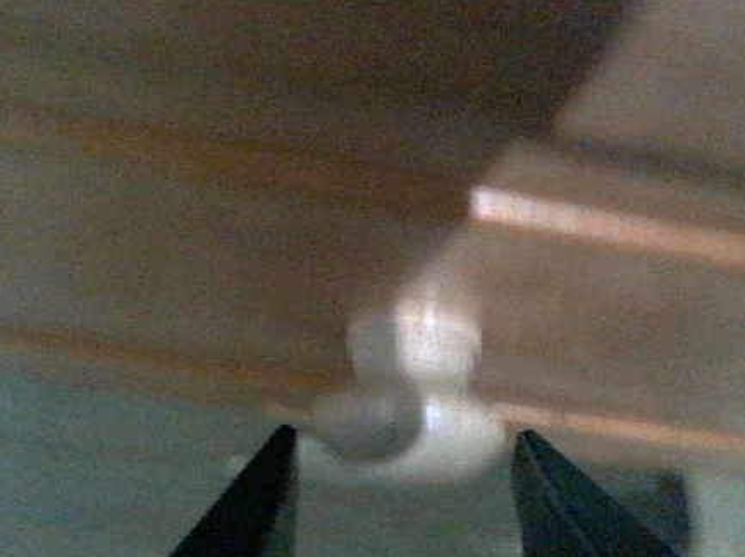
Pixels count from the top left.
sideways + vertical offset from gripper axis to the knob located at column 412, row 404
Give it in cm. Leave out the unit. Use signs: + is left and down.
[0.0, -1.3]
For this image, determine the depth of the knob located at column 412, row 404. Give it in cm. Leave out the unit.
9.2
